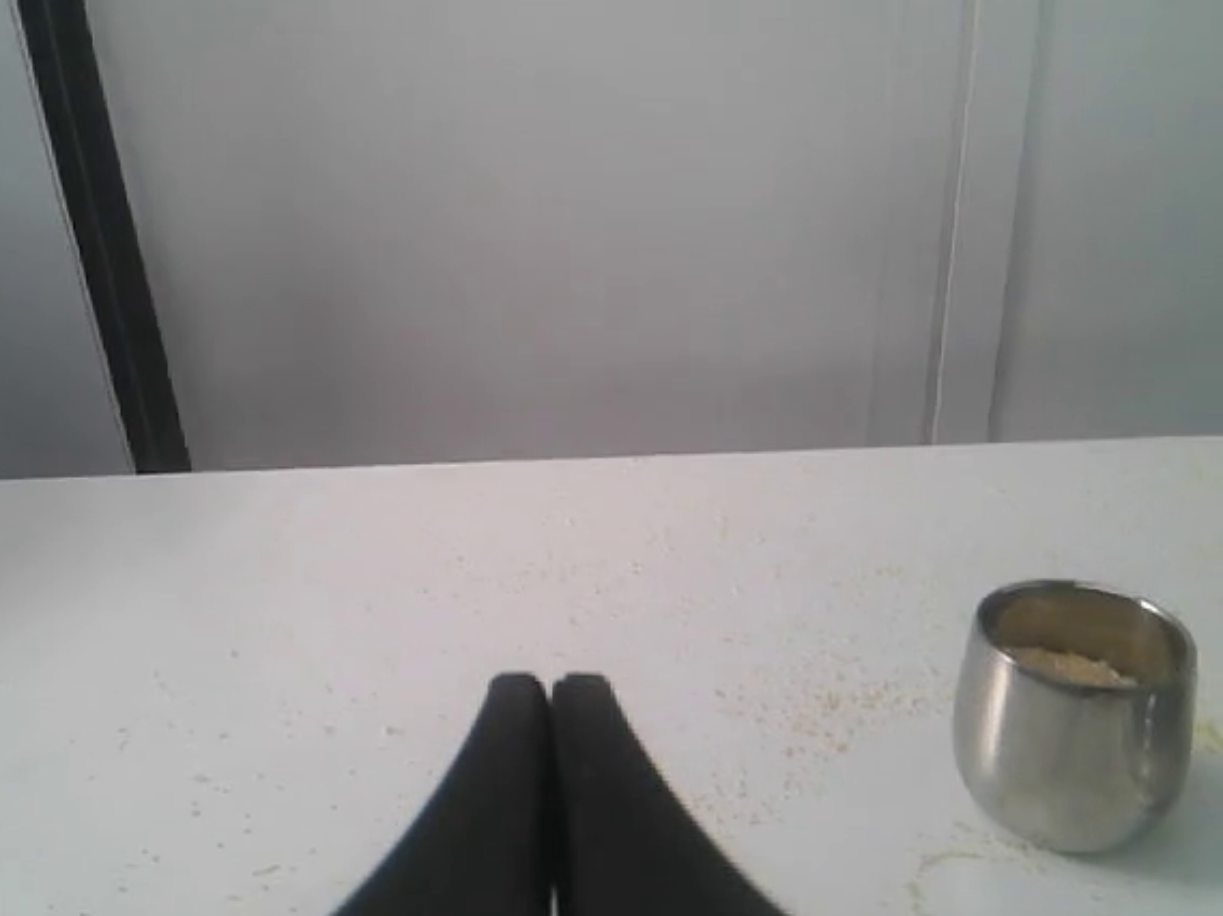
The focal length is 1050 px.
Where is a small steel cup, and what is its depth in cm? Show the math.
Pixel: (1077, 764)
Edge pixels: (1061, 850), (1085, 586)
Size in pixels = sqrt((1085 - 1061)^2 + (850 - 586)^2) = 265 px
Physical size: about 9.2 cm
Depth = focal length * physical size / size in pixels = 1050 * 9.2 / 265 = 36.5 cm
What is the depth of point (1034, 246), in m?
1.015
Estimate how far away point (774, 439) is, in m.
1.104
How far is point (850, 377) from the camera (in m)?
1.077
